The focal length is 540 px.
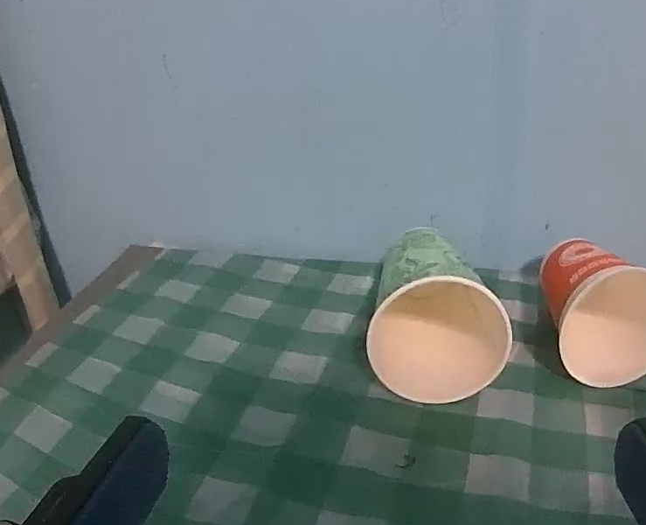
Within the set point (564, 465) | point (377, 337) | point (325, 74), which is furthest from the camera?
point (325, 74)

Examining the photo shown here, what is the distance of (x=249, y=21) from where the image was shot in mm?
417

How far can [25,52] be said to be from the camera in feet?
1.570

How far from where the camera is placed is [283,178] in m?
0.475

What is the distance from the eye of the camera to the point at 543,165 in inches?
16.28

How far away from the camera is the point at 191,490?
26.8cm

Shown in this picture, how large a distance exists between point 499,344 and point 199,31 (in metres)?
0.352

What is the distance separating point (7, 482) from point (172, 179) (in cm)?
32.0

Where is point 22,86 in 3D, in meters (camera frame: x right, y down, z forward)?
(-0.333, -0.188, 0.498)

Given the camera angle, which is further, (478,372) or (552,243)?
(552,243)

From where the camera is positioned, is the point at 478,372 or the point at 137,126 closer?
the point at 478,372

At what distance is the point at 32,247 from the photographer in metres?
0.508

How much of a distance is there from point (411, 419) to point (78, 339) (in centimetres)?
26.4

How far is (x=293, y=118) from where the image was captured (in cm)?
44.7

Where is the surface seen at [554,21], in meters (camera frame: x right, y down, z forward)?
(0.174, -0.188, 0.358)

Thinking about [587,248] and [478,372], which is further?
[587,248]

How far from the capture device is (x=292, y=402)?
0.330 metres

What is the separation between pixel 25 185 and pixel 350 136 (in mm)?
390

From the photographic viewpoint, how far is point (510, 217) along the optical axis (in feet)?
1.447

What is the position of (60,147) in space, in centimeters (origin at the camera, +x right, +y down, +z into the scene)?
(-28.4, -12.1, 52.0)

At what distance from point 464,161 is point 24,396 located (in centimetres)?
38.8

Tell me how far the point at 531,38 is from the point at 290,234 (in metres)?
0.272

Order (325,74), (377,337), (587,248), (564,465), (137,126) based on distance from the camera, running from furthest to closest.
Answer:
(137,126) > (325,74) > (587,248) > (377,337) > (564,465)
